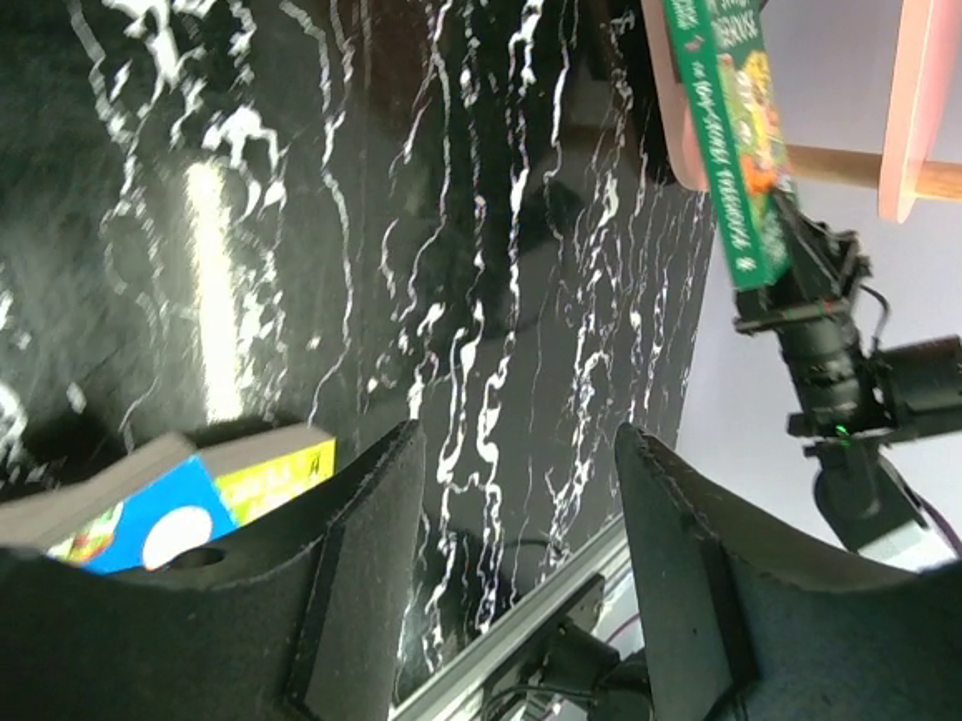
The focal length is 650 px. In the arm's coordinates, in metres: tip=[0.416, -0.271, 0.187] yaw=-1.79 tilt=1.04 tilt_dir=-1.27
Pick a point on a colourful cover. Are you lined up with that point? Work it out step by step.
Colourful cover: at (710, 2)
Where the gripper would land if lowered vertically: (141, 281)
Error right in the picture ≈ 0.301 m
Error up in the picture ≈ 0.107 m
Picture right, in the arm's axes = (cos(yaw), sin(yaw)) = (cos(-1.79), sin(-1.79)) = (-0.217, -0.976)
Picture up, in the arm's axes = (-sin(yaw), cos(yaw)) = (0.976, -0.217)
Move = error right · picture right + error up · picture up = 0.301 · (-0.217, -0.976) + 0.107 · (0.976, -0.217) = (0.039, -0.317) m
New position = tip + move = (0.416, -0.271) + (0.039, -0.317) = (0.455, -0.588) m
Distance to move = √(0.039² + (-0.317)²) = 0.319 m
Lined up (within 0.02 m)? 0.319 ≥ 0.02, so no
